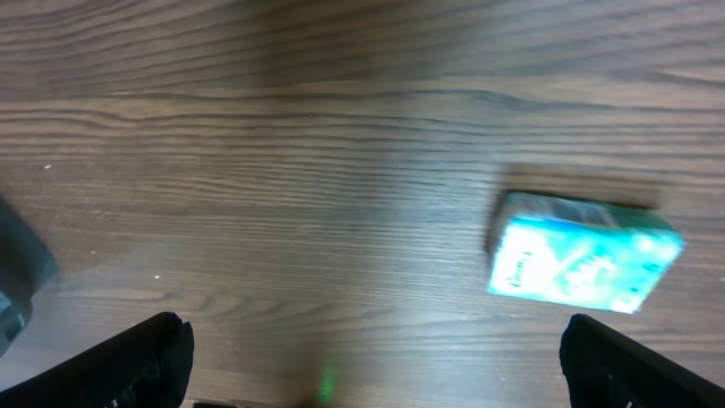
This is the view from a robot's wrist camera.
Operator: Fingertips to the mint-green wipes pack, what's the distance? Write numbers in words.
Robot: thirteen centimetres
